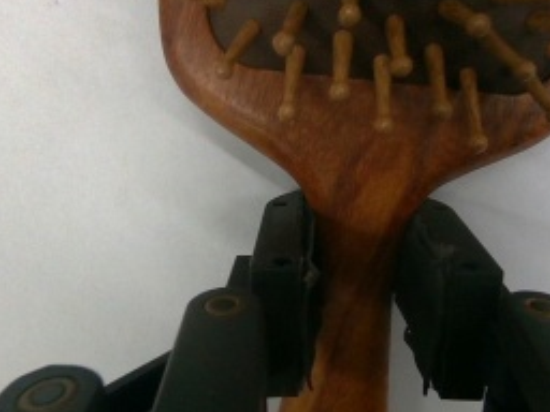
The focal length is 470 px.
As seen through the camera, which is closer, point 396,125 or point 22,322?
point 396,125

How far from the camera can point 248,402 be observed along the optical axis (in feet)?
0.162

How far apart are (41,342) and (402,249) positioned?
0.087 meters

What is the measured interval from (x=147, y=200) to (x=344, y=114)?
5.2 centimetres

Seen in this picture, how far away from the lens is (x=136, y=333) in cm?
11.2

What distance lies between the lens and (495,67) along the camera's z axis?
0.223 ft

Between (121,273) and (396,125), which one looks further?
(121,273)

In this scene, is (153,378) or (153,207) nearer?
(153,378)

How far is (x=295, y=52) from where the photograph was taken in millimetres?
68

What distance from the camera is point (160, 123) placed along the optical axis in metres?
0.102

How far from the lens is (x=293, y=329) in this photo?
69mm

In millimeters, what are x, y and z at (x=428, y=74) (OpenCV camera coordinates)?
(23, -19, 67)

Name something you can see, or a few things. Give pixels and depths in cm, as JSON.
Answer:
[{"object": "hairbrush", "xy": [370, 112], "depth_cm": 7.3}]

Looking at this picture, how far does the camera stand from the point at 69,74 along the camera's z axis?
0.100 metres

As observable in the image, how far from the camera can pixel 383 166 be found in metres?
0.076

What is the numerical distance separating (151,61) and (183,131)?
16 mm

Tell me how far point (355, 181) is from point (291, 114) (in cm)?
1.7

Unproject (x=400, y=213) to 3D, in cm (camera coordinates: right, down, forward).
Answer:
(2.2, 0.1, 7.9)
